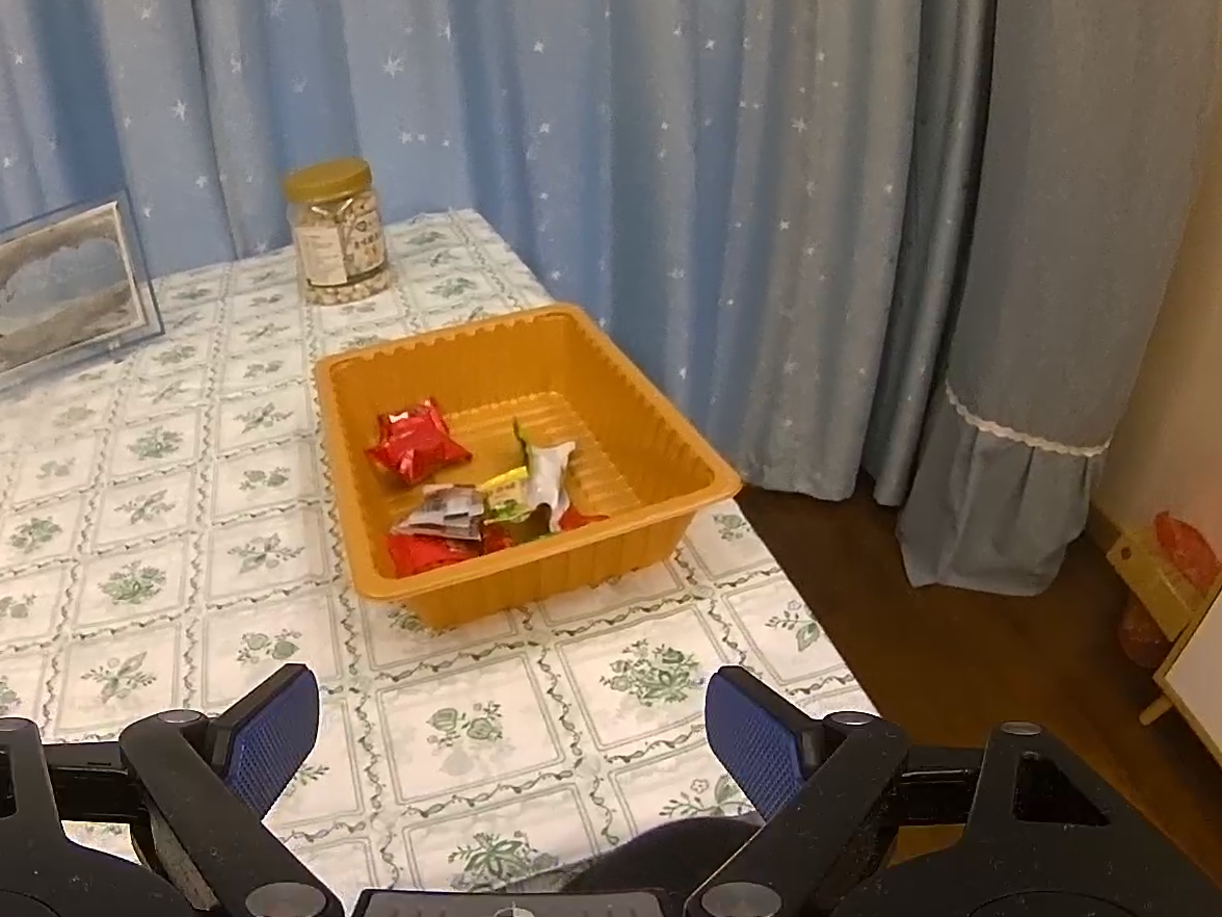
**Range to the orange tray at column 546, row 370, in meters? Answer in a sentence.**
Along the camera's viewing axis, the orange tray at column 546, row 370 is 0.628 m out.

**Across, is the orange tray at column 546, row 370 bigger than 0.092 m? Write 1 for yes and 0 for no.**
1

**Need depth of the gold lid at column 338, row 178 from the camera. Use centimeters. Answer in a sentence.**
Looking through the camera, the gold lid at column 338, row 178 is about 75.5 cm away.

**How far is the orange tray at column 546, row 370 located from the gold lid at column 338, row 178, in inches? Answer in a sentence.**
The segment joining the orange tray at column 546, row 370 and the gold lid at column 338, row 178 has a length of 13.2 in.

